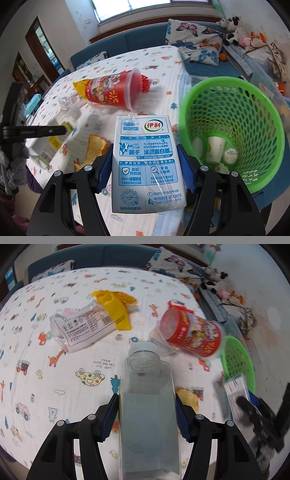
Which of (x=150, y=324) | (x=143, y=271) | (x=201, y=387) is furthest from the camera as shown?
(x=143, y=271)

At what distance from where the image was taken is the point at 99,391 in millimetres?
161

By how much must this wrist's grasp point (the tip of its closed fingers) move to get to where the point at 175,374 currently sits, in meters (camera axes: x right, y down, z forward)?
(0.058, -0.023, 0.077)

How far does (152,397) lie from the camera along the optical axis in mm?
96

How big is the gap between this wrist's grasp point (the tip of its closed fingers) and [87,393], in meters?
0.093

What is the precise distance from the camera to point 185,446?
6.38 inches

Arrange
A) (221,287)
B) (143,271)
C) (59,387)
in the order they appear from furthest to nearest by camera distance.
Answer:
(221,287) > (143,271) > (59,387)

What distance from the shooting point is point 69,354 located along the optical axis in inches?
6.53

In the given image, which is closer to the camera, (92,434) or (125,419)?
(92,434)

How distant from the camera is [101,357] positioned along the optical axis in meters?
0.180

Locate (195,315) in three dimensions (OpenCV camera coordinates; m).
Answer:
(0.083, -0.085, 0.156)

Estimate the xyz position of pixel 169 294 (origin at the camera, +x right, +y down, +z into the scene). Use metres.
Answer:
(0.084, -0.247, 0.313)

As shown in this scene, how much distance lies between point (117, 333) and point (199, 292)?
1250 millimetres

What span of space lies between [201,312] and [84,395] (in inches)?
16.20

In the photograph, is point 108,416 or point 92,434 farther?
point 108,416

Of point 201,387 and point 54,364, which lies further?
point 201,387

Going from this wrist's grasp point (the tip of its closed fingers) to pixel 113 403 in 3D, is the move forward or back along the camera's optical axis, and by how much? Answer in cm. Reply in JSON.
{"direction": "back", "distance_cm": 3.6}

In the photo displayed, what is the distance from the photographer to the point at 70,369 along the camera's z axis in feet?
0.520

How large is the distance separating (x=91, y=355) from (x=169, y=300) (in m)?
0.282

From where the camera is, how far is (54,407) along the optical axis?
0.424ft

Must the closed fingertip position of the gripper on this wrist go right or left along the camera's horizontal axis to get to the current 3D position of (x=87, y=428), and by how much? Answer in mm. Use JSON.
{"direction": "left", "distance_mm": 38}

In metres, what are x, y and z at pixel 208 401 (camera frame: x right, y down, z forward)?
(0.137, 0.072, 0.207)

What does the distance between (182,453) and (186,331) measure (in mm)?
214

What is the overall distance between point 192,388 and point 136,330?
16.2 cm

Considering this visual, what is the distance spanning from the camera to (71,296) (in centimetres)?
21.2

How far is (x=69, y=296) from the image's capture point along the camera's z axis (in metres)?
0.210

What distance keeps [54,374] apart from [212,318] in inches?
45.52
